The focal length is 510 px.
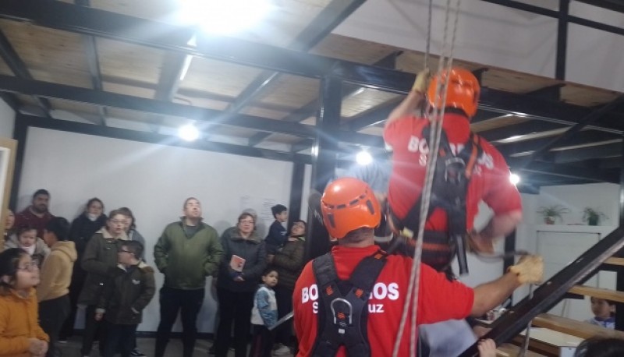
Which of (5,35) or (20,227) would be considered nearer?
(5,35)

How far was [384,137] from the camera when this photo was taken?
2215 mm

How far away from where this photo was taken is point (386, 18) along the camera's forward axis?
10.1 ft

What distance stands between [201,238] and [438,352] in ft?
13.4

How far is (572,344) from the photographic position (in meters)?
2.46

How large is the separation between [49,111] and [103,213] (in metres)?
1.43

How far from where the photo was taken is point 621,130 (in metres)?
3.73

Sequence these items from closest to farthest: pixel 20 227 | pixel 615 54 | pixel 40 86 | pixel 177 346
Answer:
pixel 615 54, pixel 40 86, pixel 20 227, pixel 177 346

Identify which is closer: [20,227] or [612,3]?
[612,3]

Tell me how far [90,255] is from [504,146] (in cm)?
500

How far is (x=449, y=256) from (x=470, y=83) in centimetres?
72

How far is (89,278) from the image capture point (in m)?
5.30

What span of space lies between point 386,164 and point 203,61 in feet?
6.46

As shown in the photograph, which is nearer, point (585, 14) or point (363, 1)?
point (363, 1)

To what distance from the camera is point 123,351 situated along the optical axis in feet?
16.9

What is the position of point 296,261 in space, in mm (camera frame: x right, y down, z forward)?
(-179, 976, 6051)

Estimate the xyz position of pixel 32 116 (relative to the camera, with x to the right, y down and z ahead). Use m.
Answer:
(-3.61, -0.80, 6.65)

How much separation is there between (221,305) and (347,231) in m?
4.28

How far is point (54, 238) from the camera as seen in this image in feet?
18.6

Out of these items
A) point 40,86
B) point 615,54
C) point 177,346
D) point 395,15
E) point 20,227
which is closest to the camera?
point 395,15

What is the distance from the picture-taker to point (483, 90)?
340 centimetres

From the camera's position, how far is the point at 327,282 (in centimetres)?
181

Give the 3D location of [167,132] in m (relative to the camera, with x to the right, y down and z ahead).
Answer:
(-2.09, -0.67, 7.44)
